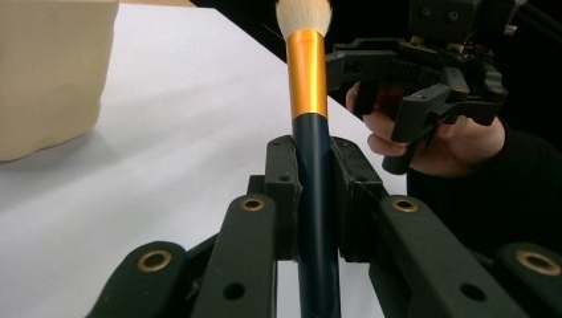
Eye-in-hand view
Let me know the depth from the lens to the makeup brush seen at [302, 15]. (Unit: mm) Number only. 111
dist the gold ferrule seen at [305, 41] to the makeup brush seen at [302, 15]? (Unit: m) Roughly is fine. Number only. 0.01
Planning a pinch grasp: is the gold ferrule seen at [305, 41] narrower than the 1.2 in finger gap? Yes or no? yes
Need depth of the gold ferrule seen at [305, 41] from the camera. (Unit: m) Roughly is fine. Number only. 0.11
